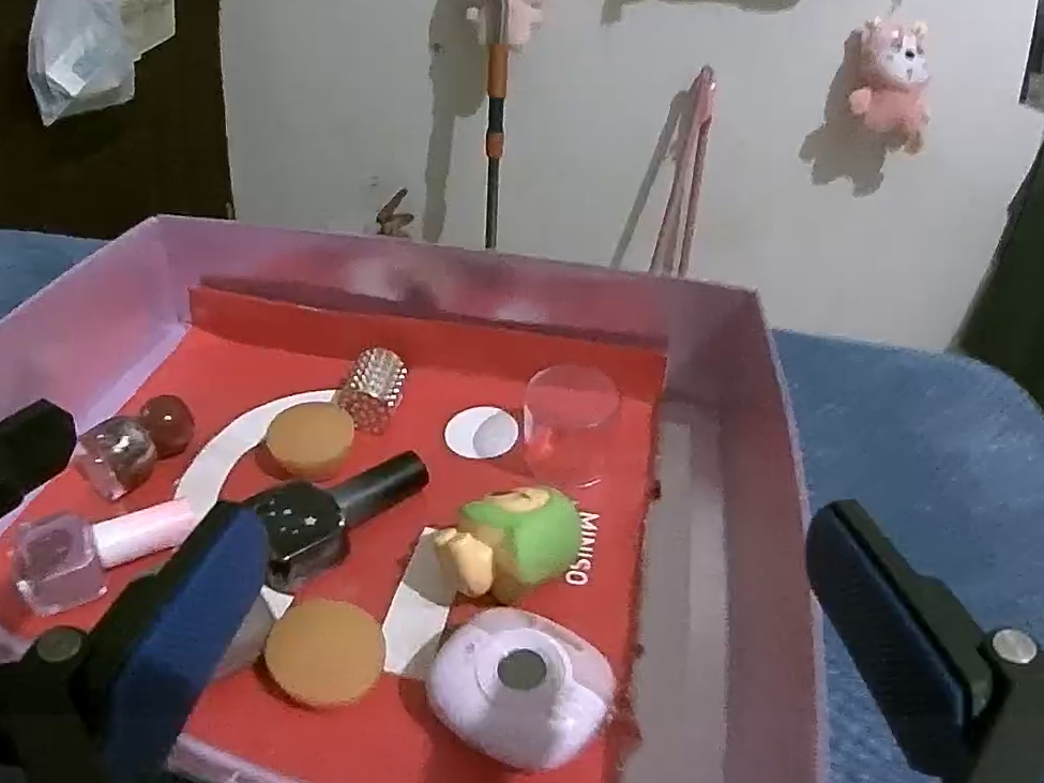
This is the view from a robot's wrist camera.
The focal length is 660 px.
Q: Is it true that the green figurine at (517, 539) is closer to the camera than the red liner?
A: Yes.
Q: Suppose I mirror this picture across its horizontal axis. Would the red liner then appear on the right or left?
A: Left.
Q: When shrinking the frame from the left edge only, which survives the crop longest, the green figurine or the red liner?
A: The green figurine.
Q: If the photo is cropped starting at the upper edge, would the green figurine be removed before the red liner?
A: No.
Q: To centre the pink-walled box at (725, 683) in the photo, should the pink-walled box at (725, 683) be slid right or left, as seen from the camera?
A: Left.
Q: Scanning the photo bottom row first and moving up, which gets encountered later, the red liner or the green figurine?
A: The red liner.
